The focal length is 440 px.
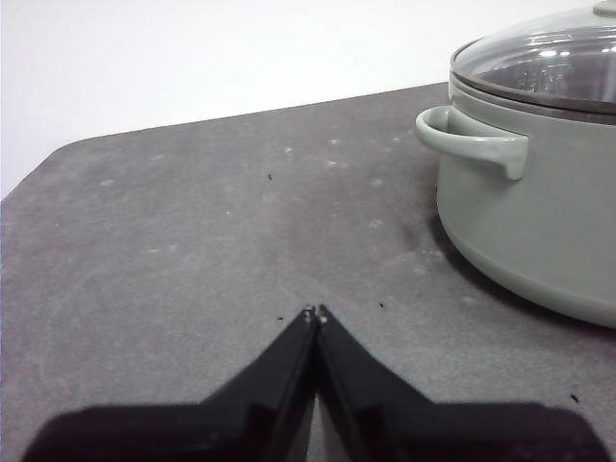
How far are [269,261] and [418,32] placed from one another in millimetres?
553

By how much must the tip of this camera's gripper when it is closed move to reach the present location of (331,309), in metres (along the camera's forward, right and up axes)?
(0.180, 0.012, -0.029)

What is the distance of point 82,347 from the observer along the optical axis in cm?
30.9

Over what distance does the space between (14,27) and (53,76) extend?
3.29 inches

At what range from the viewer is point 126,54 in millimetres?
701

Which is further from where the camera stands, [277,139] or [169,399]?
[277,139]

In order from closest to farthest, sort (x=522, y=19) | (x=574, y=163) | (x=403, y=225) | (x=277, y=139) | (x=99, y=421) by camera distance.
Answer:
(x=99, y=421), (x=574, y=163), (x=403, y=225), (x=277, y=139), (x=522, y=19)

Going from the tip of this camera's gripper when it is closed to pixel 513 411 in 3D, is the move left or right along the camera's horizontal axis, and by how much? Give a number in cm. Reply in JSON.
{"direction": "right", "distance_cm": 2.5}

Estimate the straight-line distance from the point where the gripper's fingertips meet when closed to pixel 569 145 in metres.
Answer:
0.160

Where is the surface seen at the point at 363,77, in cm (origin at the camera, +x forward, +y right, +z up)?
(76.5, 8.4, 27.0)

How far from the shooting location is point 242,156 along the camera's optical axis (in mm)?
598

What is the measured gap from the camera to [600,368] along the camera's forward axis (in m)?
0.243

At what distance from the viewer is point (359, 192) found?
1.514 feet

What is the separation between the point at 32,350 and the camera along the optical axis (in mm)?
313

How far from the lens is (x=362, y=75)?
2.503ft

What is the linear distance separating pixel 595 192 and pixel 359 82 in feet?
2.003

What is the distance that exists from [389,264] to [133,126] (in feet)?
1.945

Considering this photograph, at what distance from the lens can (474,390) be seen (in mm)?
242

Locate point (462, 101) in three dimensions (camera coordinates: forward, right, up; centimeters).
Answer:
(26.5, 8.9, 7.9)

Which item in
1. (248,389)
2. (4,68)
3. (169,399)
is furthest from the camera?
(4,68)

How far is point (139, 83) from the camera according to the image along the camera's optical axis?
726mm

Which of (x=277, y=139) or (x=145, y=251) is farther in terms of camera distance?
(x=277, y=139)

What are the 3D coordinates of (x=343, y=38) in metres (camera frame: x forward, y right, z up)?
(0.728, 0.047, 0.321)

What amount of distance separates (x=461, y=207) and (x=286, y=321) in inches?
5.61

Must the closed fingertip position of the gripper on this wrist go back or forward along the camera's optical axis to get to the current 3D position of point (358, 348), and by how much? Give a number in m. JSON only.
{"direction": "back", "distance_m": 0.031}

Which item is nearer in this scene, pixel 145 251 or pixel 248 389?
pixel 248 389

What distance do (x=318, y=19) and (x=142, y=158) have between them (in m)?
0.355
